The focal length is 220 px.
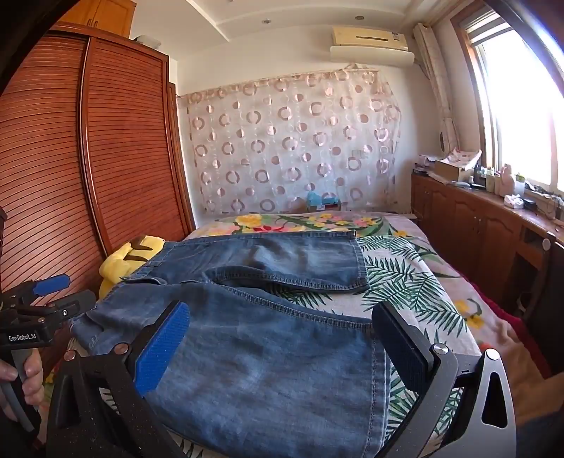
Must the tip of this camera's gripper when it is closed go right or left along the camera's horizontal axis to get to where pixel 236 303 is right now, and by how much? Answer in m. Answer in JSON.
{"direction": "left", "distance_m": 0.046}

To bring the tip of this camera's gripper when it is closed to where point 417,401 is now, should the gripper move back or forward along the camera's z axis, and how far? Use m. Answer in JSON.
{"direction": "back", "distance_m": 0.086}

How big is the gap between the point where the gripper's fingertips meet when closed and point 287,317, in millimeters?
89

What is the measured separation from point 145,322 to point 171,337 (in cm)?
15.8

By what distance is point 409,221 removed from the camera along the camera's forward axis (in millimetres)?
1163

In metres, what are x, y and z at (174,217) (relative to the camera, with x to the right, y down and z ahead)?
(-0.667, -0.166, 1.301)

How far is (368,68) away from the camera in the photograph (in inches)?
58.48

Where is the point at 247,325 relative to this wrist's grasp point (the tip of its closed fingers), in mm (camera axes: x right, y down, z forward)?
(-31, 43, 74)

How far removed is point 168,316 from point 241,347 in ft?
0.34

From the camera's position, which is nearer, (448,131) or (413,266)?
(413,266)

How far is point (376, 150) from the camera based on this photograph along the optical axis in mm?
1779

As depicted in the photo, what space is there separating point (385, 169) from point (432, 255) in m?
1.42

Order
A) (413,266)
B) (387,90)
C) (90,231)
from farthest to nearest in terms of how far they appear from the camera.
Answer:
(387,90) → (90,231) → (413,266)

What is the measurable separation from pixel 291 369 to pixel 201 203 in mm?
2332

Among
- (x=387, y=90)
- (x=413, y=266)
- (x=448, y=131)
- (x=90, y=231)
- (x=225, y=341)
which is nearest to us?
(x=225, y=341)

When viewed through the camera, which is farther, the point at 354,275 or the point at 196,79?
the point at 196,79

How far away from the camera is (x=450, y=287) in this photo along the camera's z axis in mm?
481

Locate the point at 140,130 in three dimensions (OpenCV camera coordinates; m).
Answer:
(-0.764, -0.628, 0.933)

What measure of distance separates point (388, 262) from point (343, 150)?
1873 millimetres

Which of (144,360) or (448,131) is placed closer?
(144,360)

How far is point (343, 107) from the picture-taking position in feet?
5.59

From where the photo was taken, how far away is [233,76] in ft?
5.71

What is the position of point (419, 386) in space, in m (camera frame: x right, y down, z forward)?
(0.053, 0.053, 0.056)

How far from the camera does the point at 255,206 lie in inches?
86.42

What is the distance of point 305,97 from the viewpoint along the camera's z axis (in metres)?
1.73

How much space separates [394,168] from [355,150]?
0.41 metres

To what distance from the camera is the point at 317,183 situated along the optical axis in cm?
203.2
